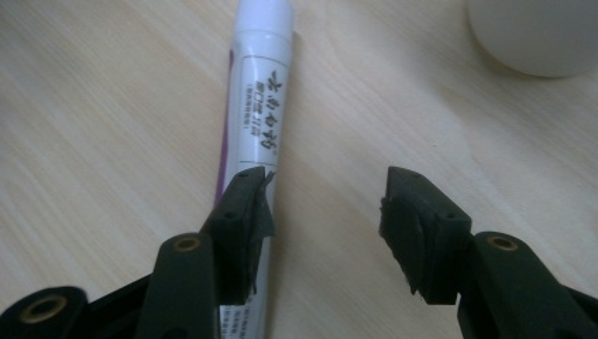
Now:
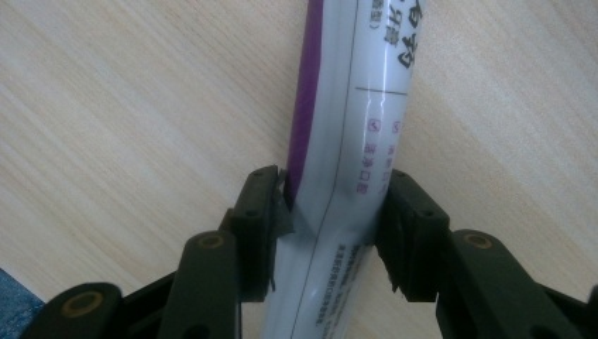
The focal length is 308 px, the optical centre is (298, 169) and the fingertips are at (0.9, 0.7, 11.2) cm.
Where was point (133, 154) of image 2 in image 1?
[110, 220]
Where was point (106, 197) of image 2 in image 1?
[84, 255]
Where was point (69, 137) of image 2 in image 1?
[67, 209]
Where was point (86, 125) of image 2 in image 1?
[82, 200]
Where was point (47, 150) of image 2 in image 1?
[48, 218]
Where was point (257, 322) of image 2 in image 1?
out of view
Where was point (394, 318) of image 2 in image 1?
out of view
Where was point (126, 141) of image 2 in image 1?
[106, 210]
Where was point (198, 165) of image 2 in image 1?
[155, 227]
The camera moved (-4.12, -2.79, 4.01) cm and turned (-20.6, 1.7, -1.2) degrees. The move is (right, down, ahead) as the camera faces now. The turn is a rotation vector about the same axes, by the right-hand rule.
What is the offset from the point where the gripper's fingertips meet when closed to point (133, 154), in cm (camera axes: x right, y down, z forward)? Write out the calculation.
Match in image 1: (110, 220)
Lens distortion: small
Corrected for the turn = (110, 220) rotated by (20.6, -1.7, 1.2) degrees = (96, 104)
Disparity in y = 104 - 154 = -50 px
Pixels from centre = 104 - 169 = -65 px
Depth = (focal length × move down - pixels from centre × move ahead) / disparity = (308 × (-2.79) - (-65) × 4.01) / (-50) = (-859.32 - (-260.65)) / (-50) = -598.67 / (-50) = 12.0 cm
Right of the camera = (x - centre x) × depth / focal length = (133 - 298) × 12.0 / 308 = -6.4 cm
Down from the camera = (y - centre y) × depth / focal length = (154 - 169) × 12.0 / 308 = -0.6 cm
From the fingertips = (right, down, depth) - fingertips = (-6.4, -0.6, 12.0) - (0.9, 0.7, 11.2) = (-7.3, -1.3, 0.8) cm
Between the fingers? no
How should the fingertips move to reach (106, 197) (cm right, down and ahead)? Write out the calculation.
Match in image 1: (84, 255)
Lens distortion: small
Corrected for the turn = (84, 255) rotated by (20.6, -1.7, 1.2) degrees = (77, 138)
Disparity in y = 138 - 197 = -59 px
Pixels from centre = 138 - 169 = -31 px
Depth = (focal length × move down - pixels from centre × move ahead) / disparity = (308 × (-2.79) - (-31) × 4.01) / (-59) = (-859.32 - (-124.31)) / (-59) = -735.01 / (-59) = 12.5 cm
Right of the camera = (x - centre x) × depth / focal length = (106 - 298) × 12.5 / 308 = -7.8 cm
Down from the camera = (y - centre y) × depth / focal length = (197 - 169) × 12.5 / 308 = 1.1 cm
From the fingertips = (right, down, depth) - fingertips = (-7.8, 1.1, 12.5) - (0.9, 0.7, 11.2) = (-8.7, 0.4, 1.3) cm
Between the fingers? no
